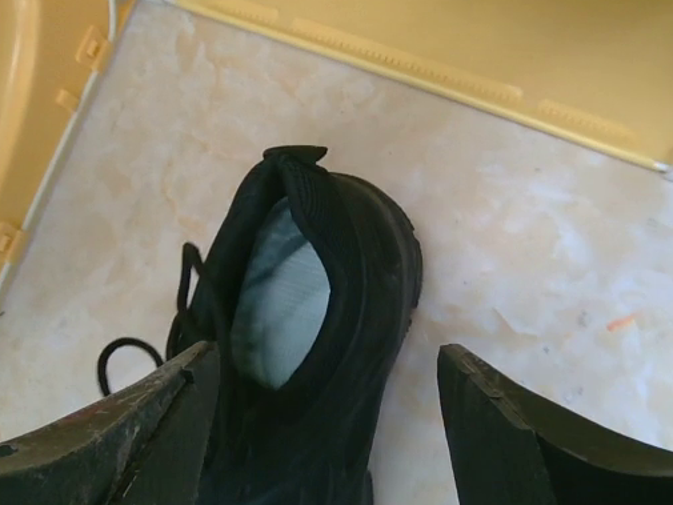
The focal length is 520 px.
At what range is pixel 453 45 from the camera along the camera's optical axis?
29.9cm

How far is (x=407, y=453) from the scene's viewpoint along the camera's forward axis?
0.258 meters

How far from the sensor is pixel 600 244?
26.7 centimetres

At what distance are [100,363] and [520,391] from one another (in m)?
0.256

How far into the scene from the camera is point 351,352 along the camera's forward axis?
0.194 metres

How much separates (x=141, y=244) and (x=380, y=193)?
0.469 feet

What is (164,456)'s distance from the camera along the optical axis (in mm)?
100

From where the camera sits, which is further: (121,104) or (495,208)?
(121,104)

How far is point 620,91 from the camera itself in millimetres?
279

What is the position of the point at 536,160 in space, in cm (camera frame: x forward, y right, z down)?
(28.2, 10.8, -4.9)

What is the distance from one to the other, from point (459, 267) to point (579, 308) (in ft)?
0.209

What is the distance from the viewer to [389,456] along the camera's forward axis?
0.851ft

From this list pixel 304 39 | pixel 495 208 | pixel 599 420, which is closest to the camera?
pixel 599 420

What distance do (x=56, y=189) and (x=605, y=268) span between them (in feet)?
1.041

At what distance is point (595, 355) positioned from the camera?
0.839 feet

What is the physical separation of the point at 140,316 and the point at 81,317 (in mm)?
36

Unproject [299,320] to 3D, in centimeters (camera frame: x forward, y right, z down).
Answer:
(19.8, -1.4, 2.6)

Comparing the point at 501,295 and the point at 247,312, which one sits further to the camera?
the point at 501,295

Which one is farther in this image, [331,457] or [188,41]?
[188,41]

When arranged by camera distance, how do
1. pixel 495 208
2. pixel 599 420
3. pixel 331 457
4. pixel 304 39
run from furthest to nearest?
1. pixel 304 39
2. pixel 495 208
3. pixel 599 420
4. pixel 331 457

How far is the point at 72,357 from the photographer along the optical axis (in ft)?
0.970

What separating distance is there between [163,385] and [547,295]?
0.215 meters

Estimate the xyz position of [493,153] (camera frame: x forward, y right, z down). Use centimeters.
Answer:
(28.6, 8.6, -5.3)
